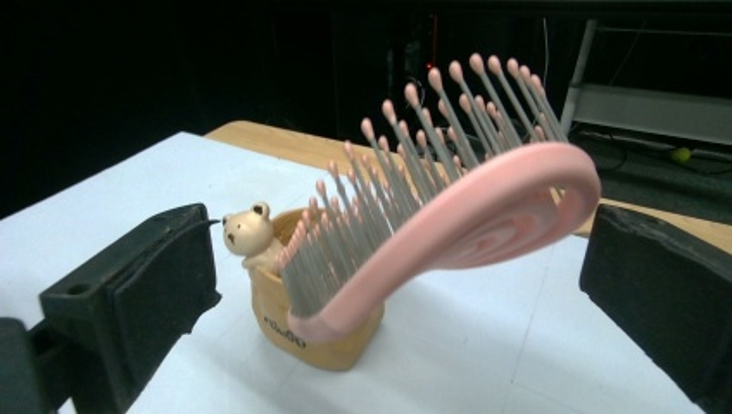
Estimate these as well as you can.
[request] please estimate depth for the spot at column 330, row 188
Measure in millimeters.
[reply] 402 mm
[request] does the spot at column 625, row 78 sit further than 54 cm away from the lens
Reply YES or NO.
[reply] YES
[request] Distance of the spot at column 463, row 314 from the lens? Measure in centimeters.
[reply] 25.8 cm
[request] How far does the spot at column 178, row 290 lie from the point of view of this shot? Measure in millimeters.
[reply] 75 mm
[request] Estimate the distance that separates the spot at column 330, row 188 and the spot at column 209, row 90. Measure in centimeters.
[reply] 117.7 cm
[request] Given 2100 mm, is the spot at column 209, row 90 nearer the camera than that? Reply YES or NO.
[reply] YES
